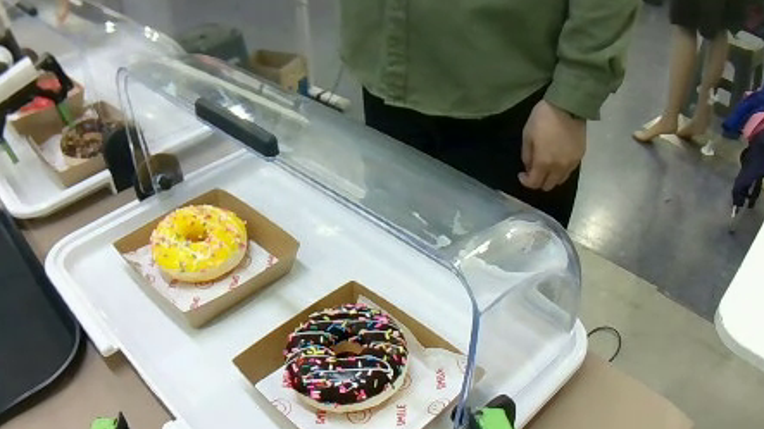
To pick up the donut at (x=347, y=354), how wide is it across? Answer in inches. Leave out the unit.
3.5

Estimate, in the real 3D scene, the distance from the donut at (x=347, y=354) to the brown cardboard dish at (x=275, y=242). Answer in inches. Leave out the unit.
6.8

